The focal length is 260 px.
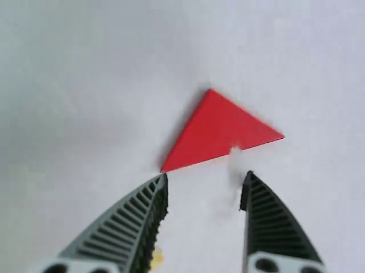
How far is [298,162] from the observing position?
190 millimetres

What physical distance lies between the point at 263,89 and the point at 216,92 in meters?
0.033

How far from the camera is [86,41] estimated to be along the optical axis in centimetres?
17.0

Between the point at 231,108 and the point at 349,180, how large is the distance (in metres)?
0.107

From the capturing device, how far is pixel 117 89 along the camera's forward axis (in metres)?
0.176

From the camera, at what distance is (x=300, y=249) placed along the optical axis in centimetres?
8.3

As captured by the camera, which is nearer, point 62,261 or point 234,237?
point 62,261

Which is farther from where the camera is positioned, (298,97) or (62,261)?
(298,97)

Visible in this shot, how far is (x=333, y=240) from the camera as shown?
20.1cm

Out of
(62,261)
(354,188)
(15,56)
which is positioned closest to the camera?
(62,261)

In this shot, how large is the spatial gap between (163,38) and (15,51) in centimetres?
9.7

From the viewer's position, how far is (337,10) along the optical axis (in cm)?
17.9

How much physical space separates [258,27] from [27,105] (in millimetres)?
165

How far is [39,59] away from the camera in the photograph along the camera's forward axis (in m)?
0.170

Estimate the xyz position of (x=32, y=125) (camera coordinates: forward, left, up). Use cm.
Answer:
(17.5, 10.2, 0.8)

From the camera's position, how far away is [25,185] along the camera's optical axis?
0.582ft

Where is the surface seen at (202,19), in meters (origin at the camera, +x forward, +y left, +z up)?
(0.174, -0.014, 0.078)

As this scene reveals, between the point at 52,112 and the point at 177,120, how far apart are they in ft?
0.276

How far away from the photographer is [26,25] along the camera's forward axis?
167mm

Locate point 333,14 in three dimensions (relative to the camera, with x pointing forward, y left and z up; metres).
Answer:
(0.179, -0.105, 0.085)

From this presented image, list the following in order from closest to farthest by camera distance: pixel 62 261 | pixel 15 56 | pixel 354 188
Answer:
pixel 62 261, pixel 15 56, pixel 354 188
